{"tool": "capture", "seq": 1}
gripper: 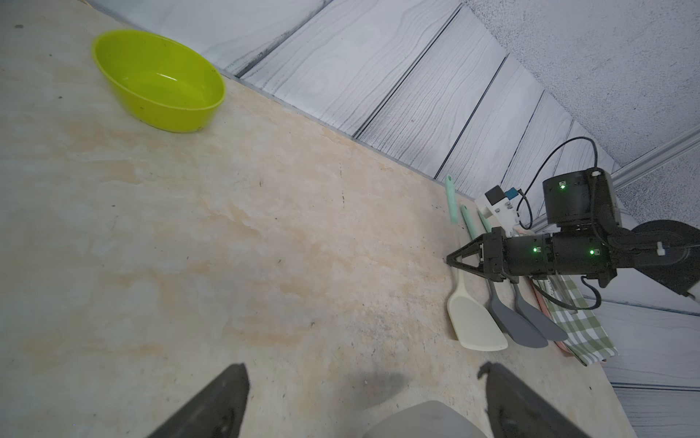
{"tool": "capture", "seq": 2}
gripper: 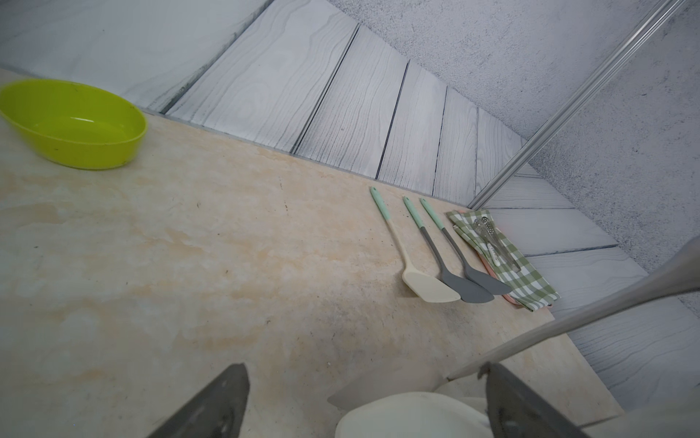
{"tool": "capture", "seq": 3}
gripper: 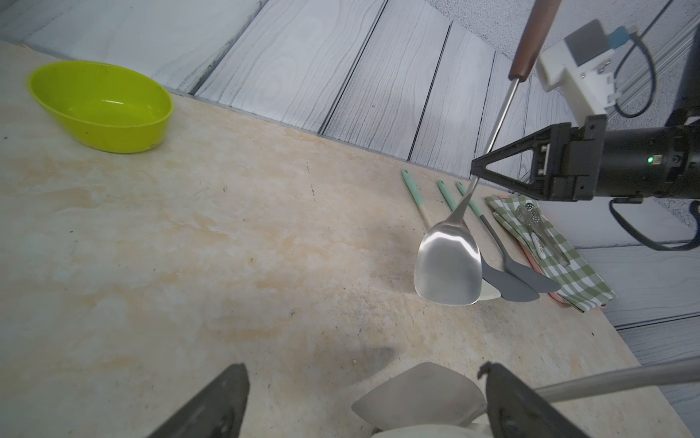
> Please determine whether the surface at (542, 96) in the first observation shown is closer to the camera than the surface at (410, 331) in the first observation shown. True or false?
false
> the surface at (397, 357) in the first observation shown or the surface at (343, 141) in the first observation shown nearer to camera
the surface at (397, 357) in the first observation shown
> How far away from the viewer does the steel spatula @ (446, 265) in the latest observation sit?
27.8 centimeters
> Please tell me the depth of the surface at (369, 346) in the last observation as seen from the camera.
28.3 centimeters
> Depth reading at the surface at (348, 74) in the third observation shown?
44.1 centimeters
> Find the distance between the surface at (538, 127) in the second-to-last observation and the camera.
73.7 centimeters
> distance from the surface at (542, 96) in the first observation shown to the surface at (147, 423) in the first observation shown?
71.6 centimeters
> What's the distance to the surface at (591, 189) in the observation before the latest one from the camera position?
65.3 centimeters
